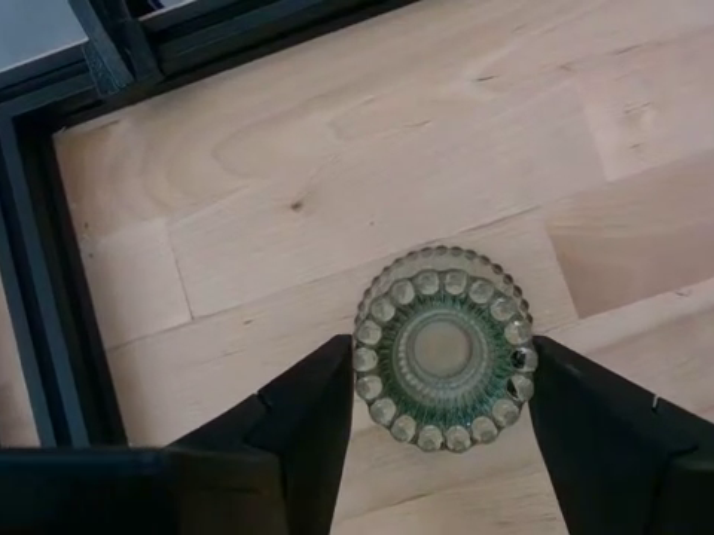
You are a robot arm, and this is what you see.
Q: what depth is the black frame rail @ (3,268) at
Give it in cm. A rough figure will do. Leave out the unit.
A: 20
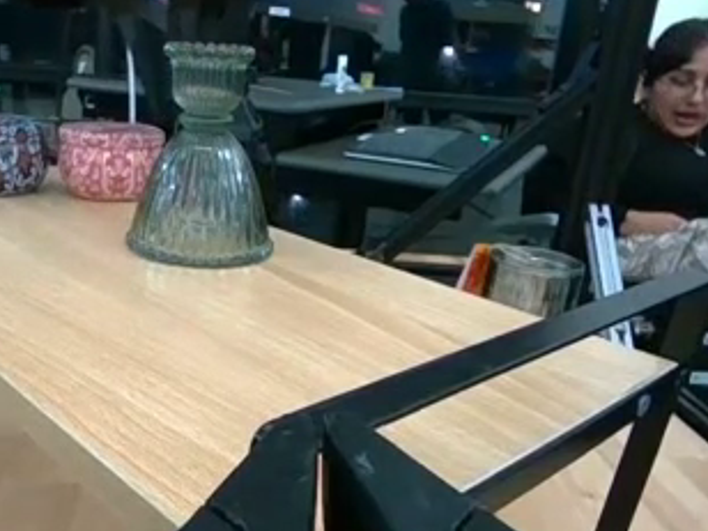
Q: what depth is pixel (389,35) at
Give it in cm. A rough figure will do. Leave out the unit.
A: 183
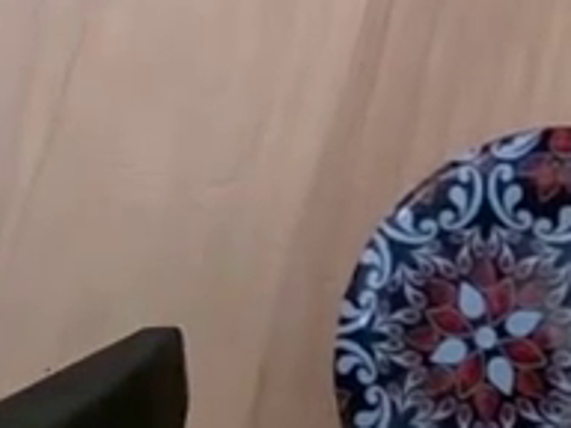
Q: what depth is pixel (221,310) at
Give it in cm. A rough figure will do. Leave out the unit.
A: 17
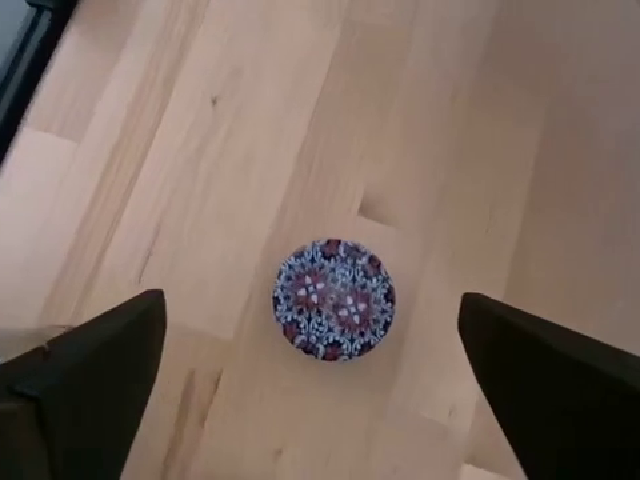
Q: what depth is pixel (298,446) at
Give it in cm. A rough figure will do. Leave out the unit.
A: 24
